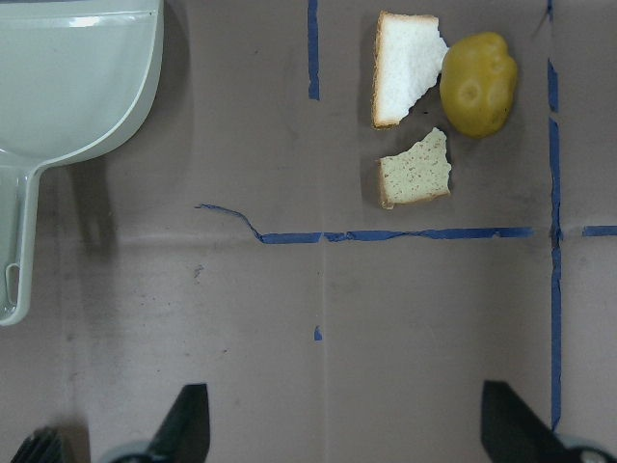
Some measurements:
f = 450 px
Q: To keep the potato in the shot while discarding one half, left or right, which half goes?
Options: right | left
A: left
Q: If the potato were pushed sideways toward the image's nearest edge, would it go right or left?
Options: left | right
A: right
